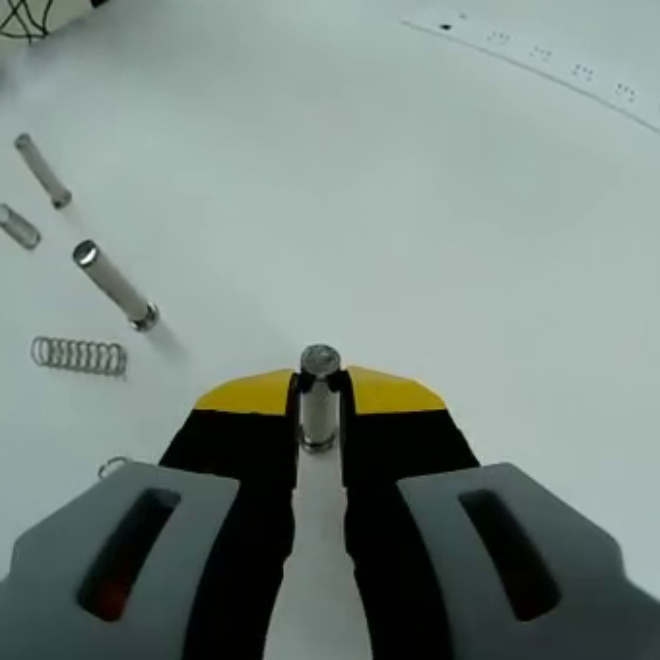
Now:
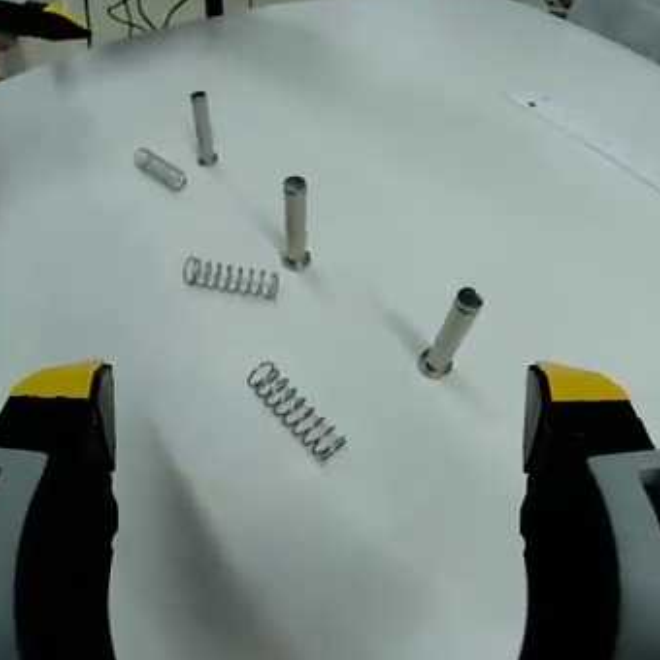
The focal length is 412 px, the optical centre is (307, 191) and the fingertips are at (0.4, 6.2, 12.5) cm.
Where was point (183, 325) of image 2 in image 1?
[47, 413]
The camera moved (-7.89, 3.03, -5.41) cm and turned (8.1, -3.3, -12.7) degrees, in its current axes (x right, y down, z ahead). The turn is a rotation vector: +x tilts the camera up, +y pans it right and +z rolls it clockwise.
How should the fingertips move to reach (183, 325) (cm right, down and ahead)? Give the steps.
Match in image 1: (47, 413)
Lens distortion: too large to triangulate
Depth ≈ 20.1 cm
Right of the camera ≈ -6.5 cm
Down from the camera ≈ 7.0 cm
From the fingertips = (right, down, depth) - fingertips = (-6.5, 7.0, 20.1) - (0.4, 6.2, 12.5) = (-6.9, 0.8, 7.6) cm
Between the fingers? no
